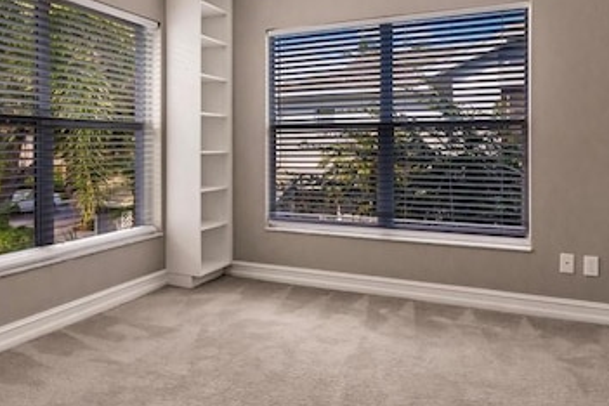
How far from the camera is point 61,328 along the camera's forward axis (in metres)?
3.46

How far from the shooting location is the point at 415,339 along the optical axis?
11.2 feet

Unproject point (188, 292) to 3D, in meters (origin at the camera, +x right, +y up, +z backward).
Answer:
(-0.90, -0.68, -4.34)

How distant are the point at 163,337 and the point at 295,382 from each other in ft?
3.16

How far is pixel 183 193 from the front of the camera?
437 cm

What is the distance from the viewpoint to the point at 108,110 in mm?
3887

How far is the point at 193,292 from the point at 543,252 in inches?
100.0

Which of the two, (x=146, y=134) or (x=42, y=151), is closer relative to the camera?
(x=42, y=151)

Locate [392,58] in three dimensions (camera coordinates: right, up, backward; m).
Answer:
(0.68, 1.13, -4.27)

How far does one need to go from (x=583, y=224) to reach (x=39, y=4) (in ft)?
12.3

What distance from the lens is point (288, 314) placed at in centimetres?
385

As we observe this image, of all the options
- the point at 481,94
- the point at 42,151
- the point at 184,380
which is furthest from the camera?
the point at 481,94

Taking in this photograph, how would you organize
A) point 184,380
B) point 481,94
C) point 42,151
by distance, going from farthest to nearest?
point 481,94, point 42,151, point 184,380

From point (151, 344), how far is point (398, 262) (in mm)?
1949

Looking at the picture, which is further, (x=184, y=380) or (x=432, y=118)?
(x=432, y=118)

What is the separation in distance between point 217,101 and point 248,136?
0.41 meters

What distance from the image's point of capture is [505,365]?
3.07 meters

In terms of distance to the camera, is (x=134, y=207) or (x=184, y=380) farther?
(x=134, y=207)

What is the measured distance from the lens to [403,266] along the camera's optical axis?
4302 millimetres

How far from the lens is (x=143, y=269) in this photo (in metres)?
4.29

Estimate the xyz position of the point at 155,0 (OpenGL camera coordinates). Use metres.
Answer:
(-1.18, 1.59, -4.21)

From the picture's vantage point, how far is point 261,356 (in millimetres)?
3112

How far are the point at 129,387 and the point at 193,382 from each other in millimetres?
300
